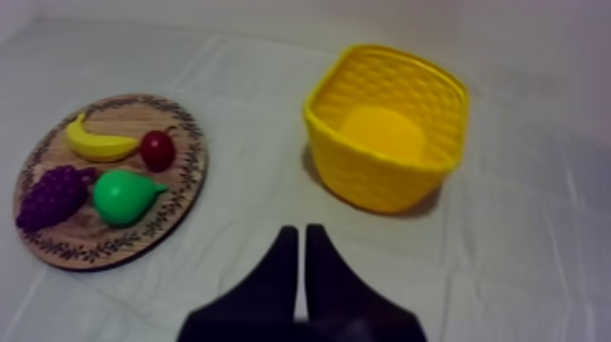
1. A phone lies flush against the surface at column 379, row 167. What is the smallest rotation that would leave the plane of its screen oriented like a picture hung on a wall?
5 deg.
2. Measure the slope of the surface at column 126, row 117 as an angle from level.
10 deg.
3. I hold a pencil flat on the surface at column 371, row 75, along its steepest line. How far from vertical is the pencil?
4 deg.
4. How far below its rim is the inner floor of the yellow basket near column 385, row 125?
4.1 inches.
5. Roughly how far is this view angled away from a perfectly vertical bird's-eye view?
39 deg.
